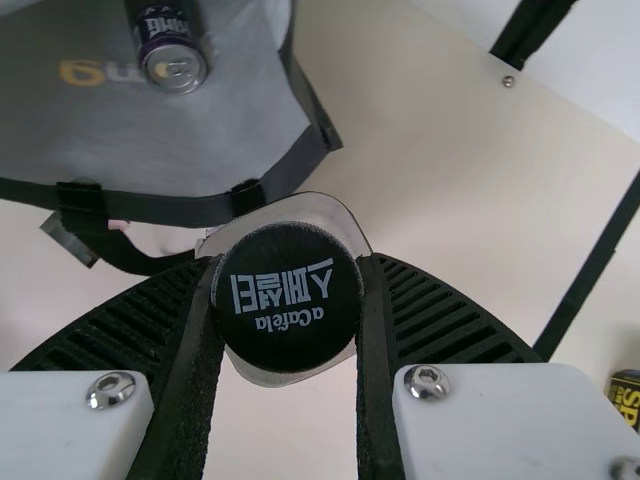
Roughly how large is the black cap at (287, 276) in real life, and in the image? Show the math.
Physical size ~ 3.6 cm
Opposite edges: (287, 223), (287, 372)
Apparent size = 372 - 223 = 149 px
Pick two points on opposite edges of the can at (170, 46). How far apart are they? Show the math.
Physical size ~ 5.1 cm
Opposite edges: (138, 61), (193, 37)
Apparent size = sqrt((193 - 138)**2 + (61 - 37)**2) = 60 px
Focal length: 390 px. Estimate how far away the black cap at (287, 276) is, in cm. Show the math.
Depth = focal length * physical size / apparent size = 390 * 3.6 / 149 = 9.4 cm
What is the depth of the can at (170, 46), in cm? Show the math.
Depth = focal length * physical size / apparent size = 390 * 5.1 / 60 = 33.1 cm
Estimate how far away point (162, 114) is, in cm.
34.8
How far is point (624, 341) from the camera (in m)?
0.364
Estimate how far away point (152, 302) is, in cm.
9.5
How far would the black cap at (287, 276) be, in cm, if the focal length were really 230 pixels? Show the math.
Depth = focal length * physical size / apparent size = 230 * 3.6 / 149 = 5.6 cm
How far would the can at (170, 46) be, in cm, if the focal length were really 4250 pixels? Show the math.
Depth = focal length * physical size / apparent size = 4250 * 5.1 / 60 = 361.2 cm
